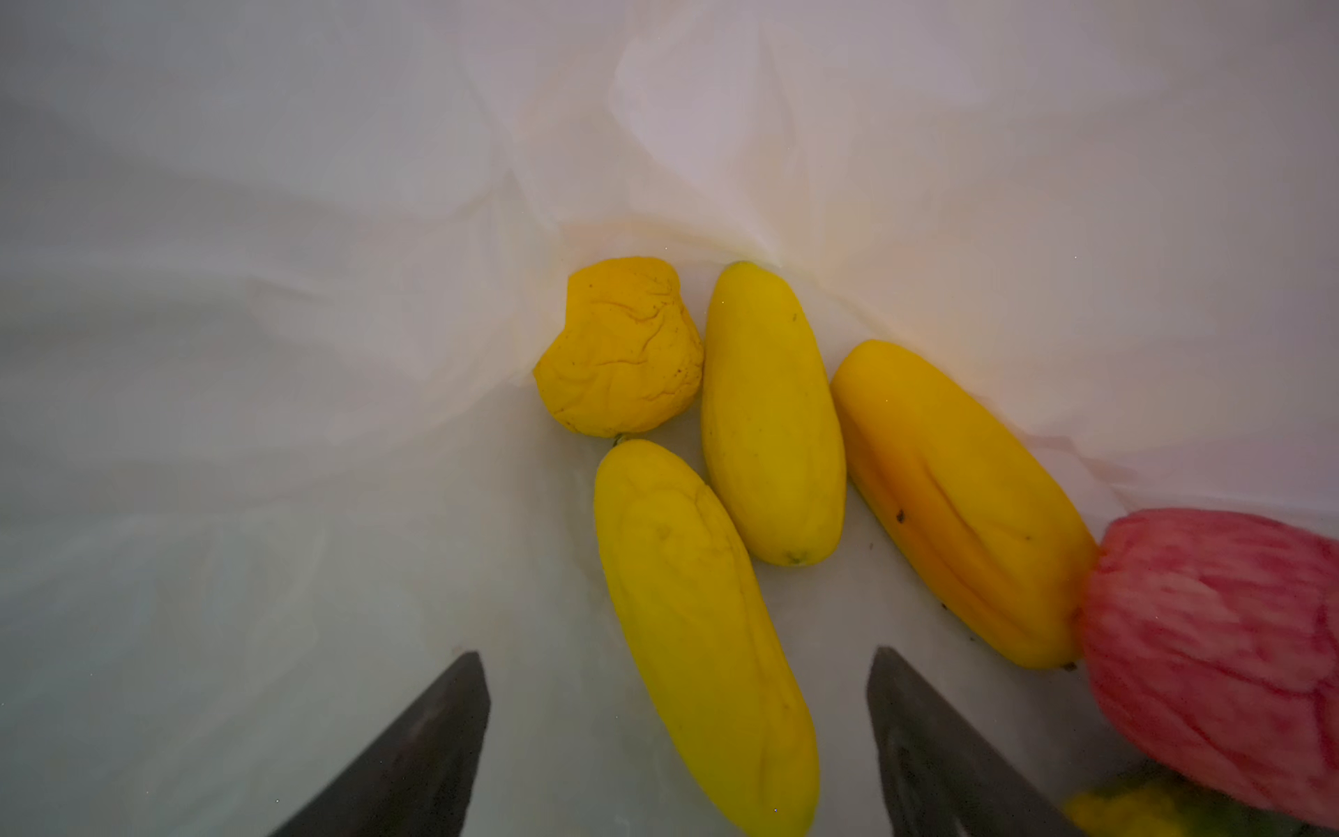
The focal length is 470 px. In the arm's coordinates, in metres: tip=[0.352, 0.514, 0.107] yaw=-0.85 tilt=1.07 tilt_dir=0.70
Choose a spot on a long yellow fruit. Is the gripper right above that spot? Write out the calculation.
Long yellow fruit: at (704, 623)
Going straight down, the gripper lands at: (665, 705)
Error right in the image ≈ 0.010 m
Error up in the image ≈ 0.019 m
Image right, in the arm's axes = (cos(yaw), sin(yaw)) = (cos(-0.85), sin(-0.85)) = (0.660, -0.751)
Image up, in the arm's axes = (-sin(yaw), cos(yaw)) = (0.751, 0.660)
Move = error right × image right + error up × image up = 0.010 × (0.660, -0.751) + 0.019 × (0.751, 0.660) = (0.021, 0.005) m
Target = tip + move = (0.352, 0.514) + (0.021, 0.005) = (0.373, 0.519) m
Length of the move = √(0.021² + 0.005²) = 0.022 m
Lined up (within 0.02 m)? 0.022 ≥ 0.02, so no
